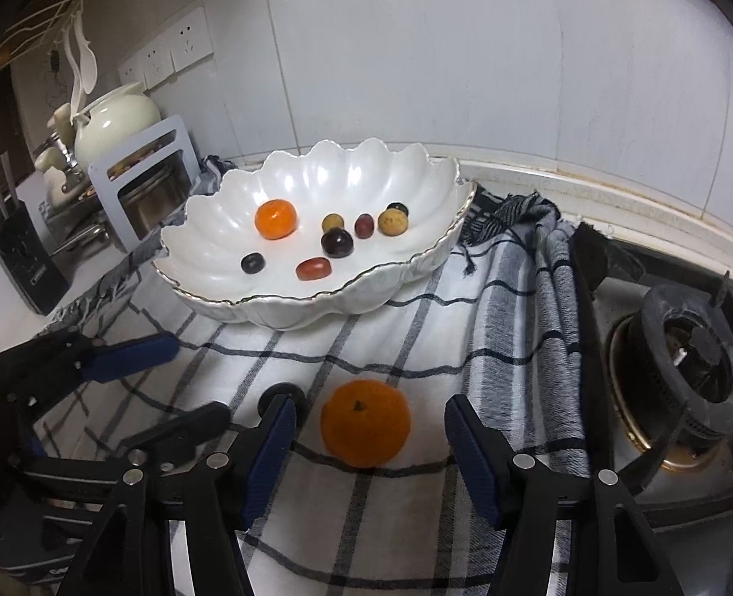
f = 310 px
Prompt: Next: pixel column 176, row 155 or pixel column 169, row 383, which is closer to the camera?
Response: Checking pixel column 176, row 155 against pixel column 169, row 383, the one with less depth is pixel column 169, row 383.

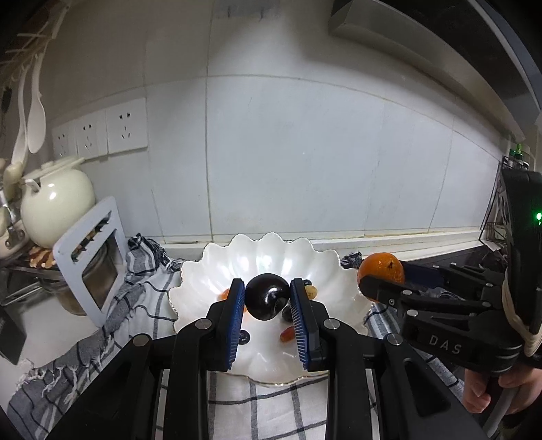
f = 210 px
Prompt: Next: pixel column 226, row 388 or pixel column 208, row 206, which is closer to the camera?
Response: Checking pixel column 226, row 388 against pixel column 208, row 206, the one with less depth is pixel column 226, row 388.

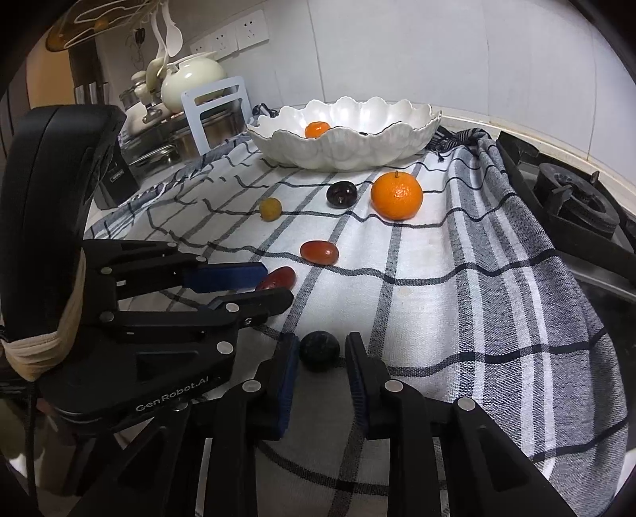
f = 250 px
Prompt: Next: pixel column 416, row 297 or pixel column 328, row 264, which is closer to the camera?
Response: Checking pixel column 416, row 297 against pixel column 328, row 264, the one with less depth is pixel column 416, row 297.

